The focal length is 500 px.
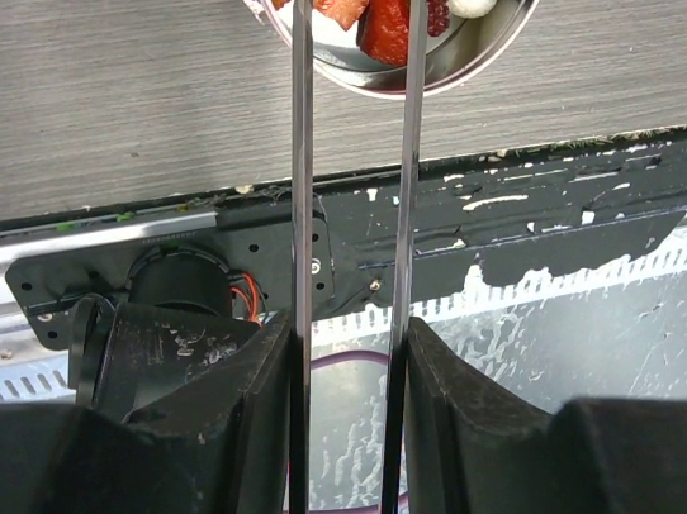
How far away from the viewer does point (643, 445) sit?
1.32 inches

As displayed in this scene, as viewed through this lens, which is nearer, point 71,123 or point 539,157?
point 71,123

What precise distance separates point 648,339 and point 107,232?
0.485m

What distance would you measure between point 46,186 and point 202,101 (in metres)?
0.103

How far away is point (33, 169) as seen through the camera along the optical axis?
28.1cm

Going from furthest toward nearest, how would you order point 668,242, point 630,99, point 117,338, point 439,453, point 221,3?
point 668,242 → point 630,99 → point 221,3 → point 117,338 → point 439,453

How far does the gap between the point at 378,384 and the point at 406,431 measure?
1.045ft

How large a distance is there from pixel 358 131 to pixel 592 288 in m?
0.257

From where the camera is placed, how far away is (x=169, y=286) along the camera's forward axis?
10.92 inches

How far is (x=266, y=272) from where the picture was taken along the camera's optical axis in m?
0.344

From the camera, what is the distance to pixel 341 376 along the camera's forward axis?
0.416 metres

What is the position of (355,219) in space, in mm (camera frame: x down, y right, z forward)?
(-25, 8, 340)

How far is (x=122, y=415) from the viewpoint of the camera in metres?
0.196

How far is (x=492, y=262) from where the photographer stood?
1.257 feet

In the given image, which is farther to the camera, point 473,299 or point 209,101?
point 473,299

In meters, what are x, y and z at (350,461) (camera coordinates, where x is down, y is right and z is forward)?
(0.199, 0.007, 0.479)

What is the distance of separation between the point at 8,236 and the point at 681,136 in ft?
1.521

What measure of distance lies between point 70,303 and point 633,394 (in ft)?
1.774

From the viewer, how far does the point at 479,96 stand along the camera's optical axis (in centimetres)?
31.3

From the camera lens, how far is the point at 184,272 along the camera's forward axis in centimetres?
29.4

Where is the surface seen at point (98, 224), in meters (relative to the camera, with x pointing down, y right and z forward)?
(-0.020, -0.150, 0.307)

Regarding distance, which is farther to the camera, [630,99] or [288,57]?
[630,99]

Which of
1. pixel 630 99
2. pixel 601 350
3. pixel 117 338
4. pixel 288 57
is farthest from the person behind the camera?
pixel 601 350
